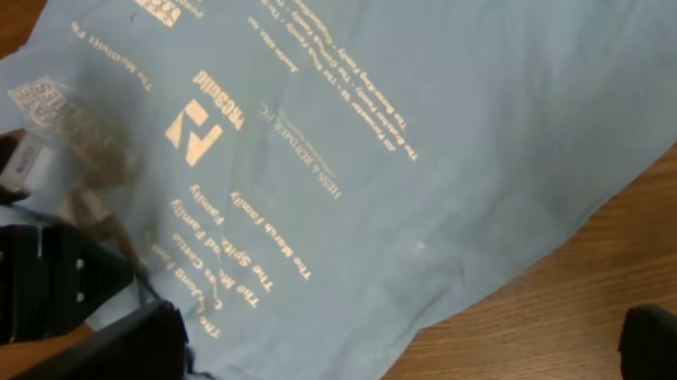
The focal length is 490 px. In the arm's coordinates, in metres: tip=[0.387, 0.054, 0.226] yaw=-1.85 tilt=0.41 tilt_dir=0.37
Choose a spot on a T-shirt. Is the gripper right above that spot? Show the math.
T-shirt: pixel (353, 105)
Where the gripper would land: (493, 165)
Gap right in the image ~ -0.097 m
Gap up in the image ~ 0.039 m
Image right, in the arm's axes = (cos(yaw), sin(yaw)) = (cos(-1.85), sin(-1.85)) = (-0.276, -0.961)
Image up, in the arm's axes = (-sin(yaw), cos(yaw)) = (0.961, -0.276)
Move = gap right * image right + gap up * image up = -0.097 * (-0.276, -0.961) + 0.039 * (0.961, -0.276) = (0.064, 0.082) m
New position = tip + move = (0.387, 0.054) + (0.064, 0.082) = (0.451, 0.136) m
Length of the move = sqrt(0.064**2 + 0.082**2) = 0.104 m
Lined up (within 0.02 m)? 0.104 >= 0.02, so no
